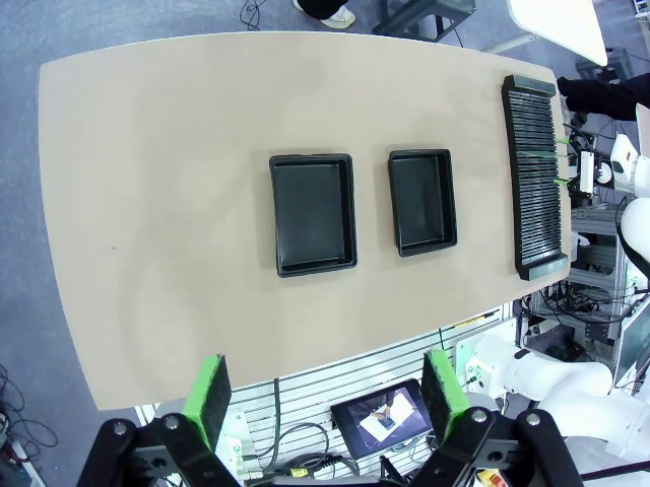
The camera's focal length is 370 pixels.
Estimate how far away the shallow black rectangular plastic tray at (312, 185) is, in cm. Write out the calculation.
Physical span ≈ 18.8 cm
Edges: (310, 155), (318, 271)
Span in pixels = √((318 − 310)² + (271 − 155)²) = 116 px
Depth = focal length × physical span ÷ span in pixels = 370 × 18.8 ÷ 116 = 60.0 cm
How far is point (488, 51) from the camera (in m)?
1.173
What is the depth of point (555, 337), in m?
2.296
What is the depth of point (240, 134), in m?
0.549
